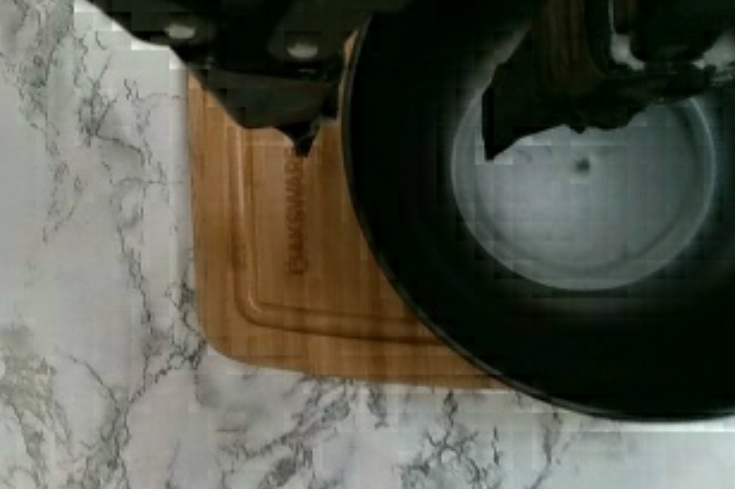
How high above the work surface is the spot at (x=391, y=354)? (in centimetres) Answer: 1.9 centimetres
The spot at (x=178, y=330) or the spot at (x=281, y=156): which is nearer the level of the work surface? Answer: the spot at (x=178, y=330)
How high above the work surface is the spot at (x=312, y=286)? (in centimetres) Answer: 2.0 centimetres
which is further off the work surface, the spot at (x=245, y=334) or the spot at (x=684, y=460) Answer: the spot at (x=245, y=334)
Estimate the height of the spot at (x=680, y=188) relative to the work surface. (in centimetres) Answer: 1.9 centimetres
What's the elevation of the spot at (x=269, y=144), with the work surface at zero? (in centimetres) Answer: 2.0 centimetres
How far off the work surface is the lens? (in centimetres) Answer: 29.6 centimetres
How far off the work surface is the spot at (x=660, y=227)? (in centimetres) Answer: 1.9 centimetres
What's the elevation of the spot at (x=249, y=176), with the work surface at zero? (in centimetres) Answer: 2.0 centimetres
